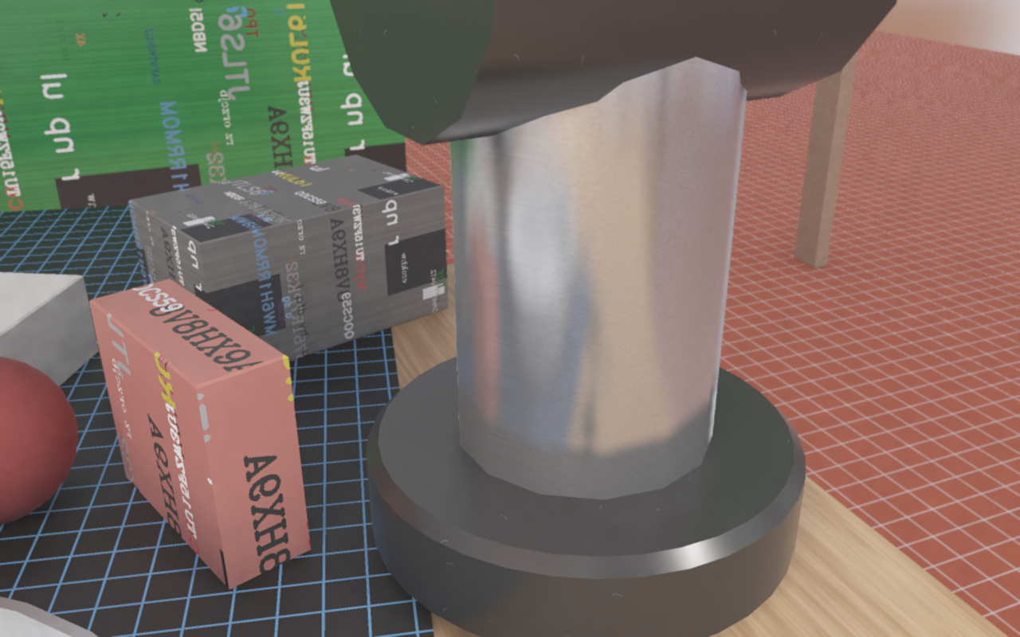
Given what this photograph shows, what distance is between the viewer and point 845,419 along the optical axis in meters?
1.555

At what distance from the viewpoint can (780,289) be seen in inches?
81.17

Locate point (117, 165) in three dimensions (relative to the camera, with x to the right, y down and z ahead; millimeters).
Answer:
(-298, -116, 707)

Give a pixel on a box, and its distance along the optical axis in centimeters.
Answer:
[205,427], 26.0 centimeters

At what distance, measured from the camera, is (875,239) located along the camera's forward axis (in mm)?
2355

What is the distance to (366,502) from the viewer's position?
0.325 meters

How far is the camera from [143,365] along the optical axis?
28.4 cm

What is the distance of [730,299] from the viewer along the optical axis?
2.011 meters

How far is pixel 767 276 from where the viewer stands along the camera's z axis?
6.988ft

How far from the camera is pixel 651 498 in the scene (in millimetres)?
268

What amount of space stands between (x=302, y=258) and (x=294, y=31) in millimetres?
375

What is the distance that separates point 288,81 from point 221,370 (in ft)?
1.705

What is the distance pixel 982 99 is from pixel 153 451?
4.277m

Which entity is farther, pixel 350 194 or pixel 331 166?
pixel 331 166

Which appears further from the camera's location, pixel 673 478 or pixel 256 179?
pixel 256 179

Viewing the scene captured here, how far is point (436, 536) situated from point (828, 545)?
0.439ft

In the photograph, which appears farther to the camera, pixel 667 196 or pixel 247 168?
pixel 247 168

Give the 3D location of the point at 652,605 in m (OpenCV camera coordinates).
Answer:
(0.038, 0.077, 0.248)
